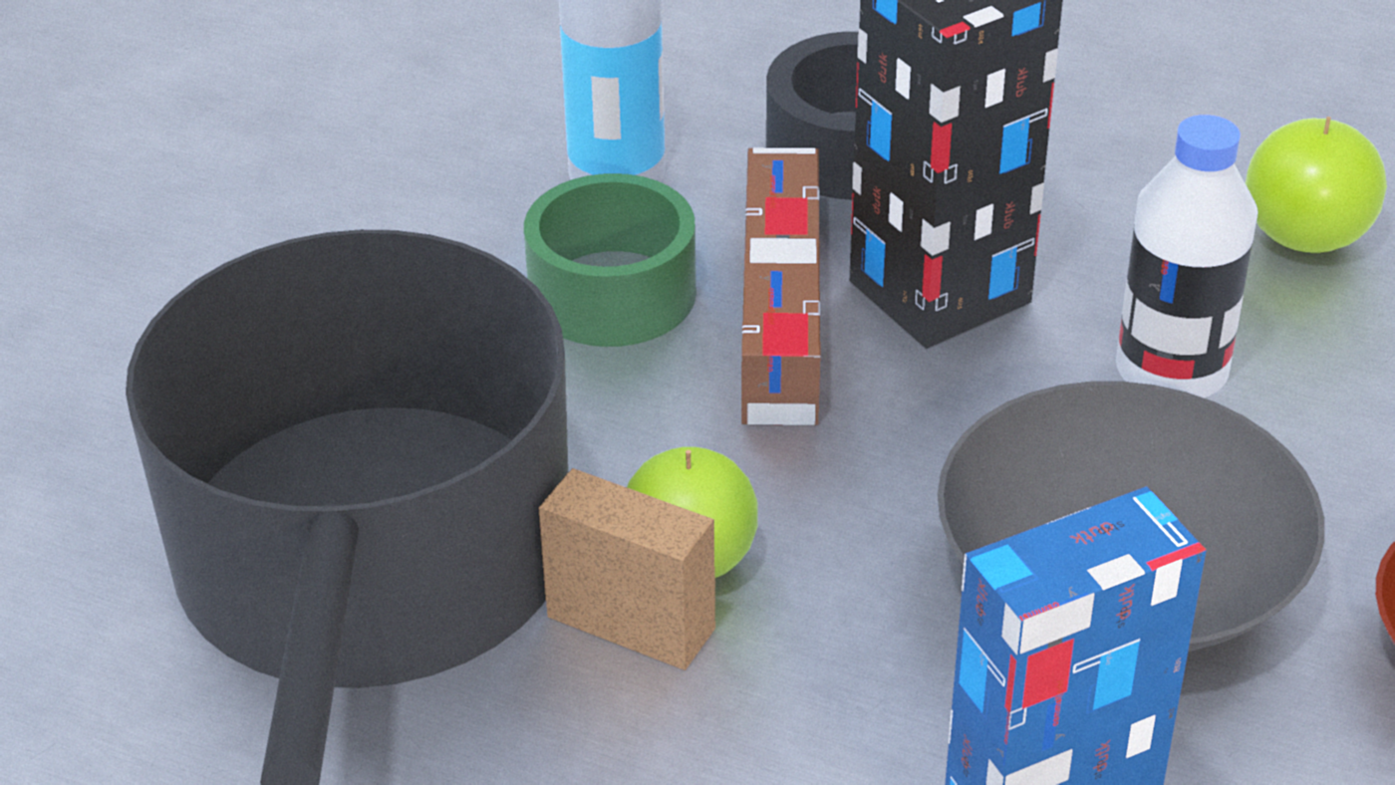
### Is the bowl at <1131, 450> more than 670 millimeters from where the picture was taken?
Yes

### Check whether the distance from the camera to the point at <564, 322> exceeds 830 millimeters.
Yes

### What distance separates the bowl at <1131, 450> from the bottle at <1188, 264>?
Roughly 97 millimeters

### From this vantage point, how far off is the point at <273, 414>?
Roughly 1208 millimeters

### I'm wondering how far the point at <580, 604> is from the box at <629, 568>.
Roughly 45 millimeters

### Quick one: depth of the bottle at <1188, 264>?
Roughly 1174 millimeters

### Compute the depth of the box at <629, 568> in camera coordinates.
Roughly 1067 millimeters

